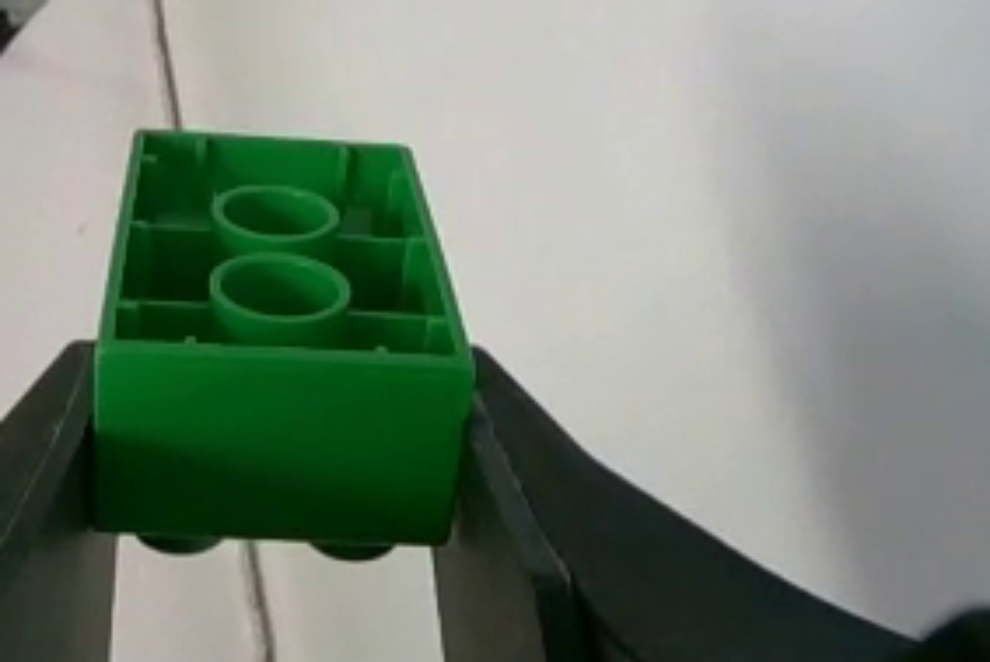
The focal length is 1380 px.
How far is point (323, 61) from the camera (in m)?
0.425
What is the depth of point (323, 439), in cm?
12.2
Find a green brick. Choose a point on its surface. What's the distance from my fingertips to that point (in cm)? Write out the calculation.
Where the fingertips would meet: pixel (275, 386), depth ≈ 14.9 cm
Green brick: pixel (288, 380), depth ≈ 12.0 cm
Forward = object depth − fingertip depth = 12.0 − 14.9 = -2.9 cm
Right of the fingertips ≈ 0.2 cm
Down from the fingertips ≈ -0.5 cm
Distance = √(forward² + right² + down²) = √((-2.9)² + 0.2² + (-0.5)²) = 2.9 cm
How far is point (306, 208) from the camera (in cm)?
15.4
